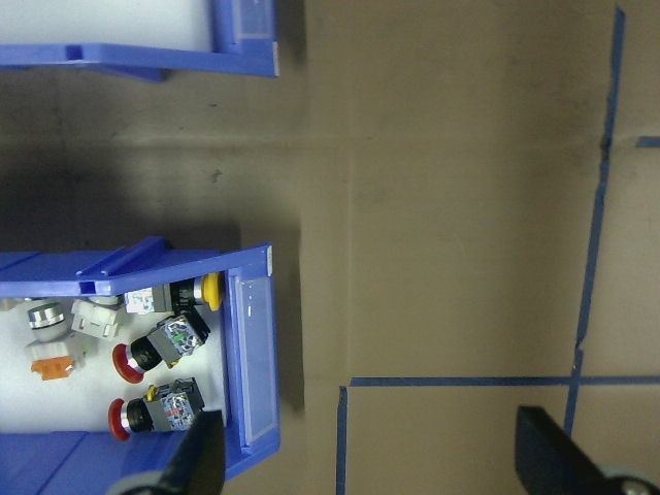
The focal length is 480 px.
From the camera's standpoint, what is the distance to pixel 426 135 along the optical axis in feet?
1.378

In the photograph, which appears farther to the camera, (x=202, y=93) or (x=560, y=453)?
(x=202, y=93)

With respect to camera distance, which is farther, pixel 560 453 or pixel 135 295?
pixel 135 295

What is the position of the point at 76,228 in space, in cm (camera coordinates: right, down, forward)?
(-23.7, -1.7, 43.8)

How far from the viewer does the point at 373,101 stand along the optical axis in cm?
41.2

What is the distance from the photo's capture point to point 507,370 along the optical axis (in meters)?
0.480

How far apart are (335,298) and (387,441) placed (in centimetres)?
16.9

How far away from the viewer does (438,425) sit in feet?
1.624

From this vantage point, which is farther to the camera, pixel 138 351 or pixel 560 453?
pixel 138 351

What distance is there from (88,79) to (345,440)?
16.57 inches

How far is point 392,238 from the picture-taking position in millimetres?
444

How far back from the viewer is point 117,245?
0.443m

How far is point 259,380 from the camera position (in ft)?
1.340

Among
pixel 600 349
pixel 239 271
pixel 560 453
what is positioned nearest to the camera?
pixel 560 453

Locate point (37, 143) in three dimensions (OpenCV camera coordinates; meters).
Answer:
(-0.262, -0.091, 0.419)

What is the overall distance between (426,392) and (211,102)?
346mm

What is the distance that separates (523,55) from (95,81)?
36.5 cm

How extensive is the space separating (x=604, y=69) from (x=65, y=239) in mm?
504

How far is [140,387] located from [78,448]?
0.253ft

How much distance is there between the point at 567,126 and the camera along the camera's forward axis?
0.419 metres

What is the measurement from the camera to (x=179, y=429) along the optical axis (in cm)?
43.7

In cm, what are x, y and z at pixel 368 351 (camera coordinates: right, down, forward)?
(3.4, 10.4, 47.3)

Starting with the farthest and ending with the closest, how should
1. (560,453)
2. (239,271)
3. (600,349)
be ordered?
(600,349)
(239,271)
(560,453)
